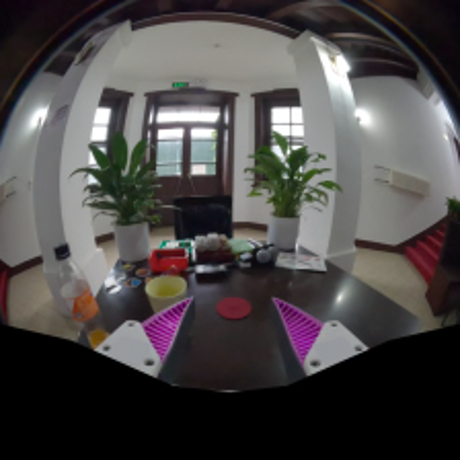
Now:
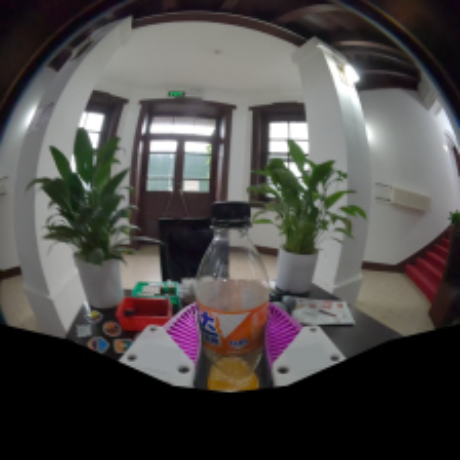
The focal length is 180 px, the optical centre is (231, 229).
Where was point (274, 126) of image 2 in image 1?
[276, 111]
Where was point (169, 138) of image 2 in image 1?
[175, 126]
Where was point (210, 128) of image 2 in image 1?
[214, 115]
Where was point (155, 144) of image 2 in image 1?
[162, 132]
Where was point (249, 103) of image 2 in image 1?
[251, 90]
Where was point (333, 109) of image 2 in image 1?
[324, 98]
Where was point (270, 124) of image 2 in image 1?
[272, 109]
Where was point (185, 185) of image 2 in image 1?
[193, 169]
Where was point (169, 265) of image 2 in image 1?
[183, 235]
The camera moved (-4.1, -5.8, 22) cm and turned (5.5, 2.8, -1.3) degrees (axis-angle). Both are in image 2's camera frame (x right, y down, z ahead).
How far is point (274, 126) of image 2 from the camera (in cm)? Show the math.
Match in image 1: (276, 111)
Lens distortion: too large to triangulate
Depth by eye ~ 333.5 cm
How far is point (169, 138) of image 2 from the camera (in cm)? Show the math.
Match in image 1: (175, 126)
Lens distortion: too large to triangulate
Depth by eye ~ 321.6 cm
